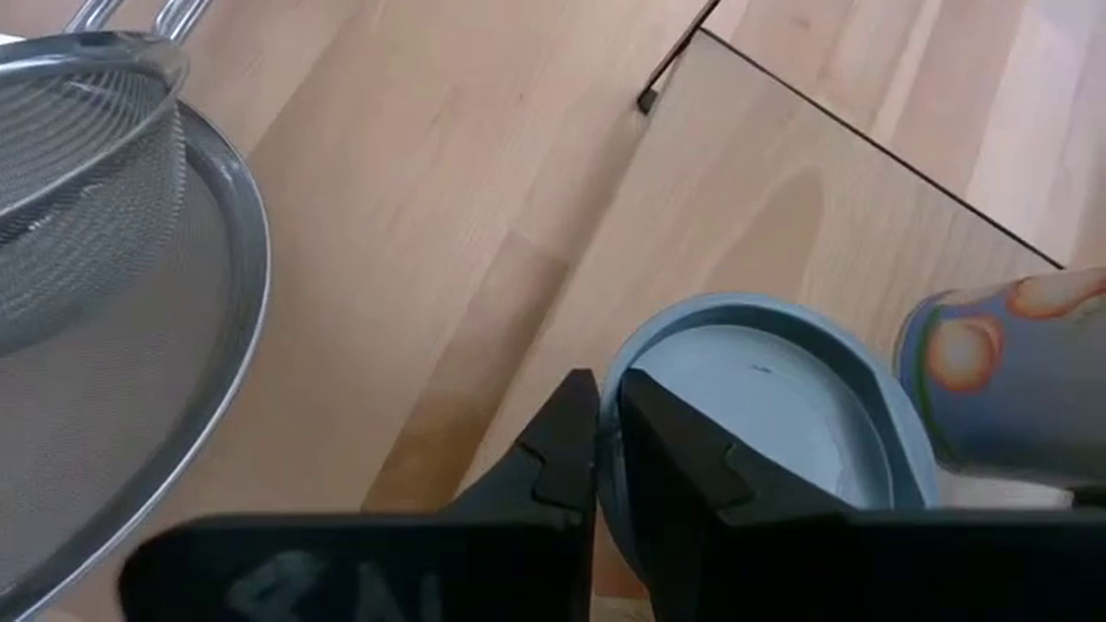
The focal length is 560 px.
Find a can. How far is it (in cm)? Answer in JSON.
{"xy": [999, 351], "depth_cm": 16.1}
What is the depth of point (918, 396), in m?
0.184
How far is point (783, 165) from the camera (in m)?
0.197
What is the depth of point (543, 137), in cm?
22.5
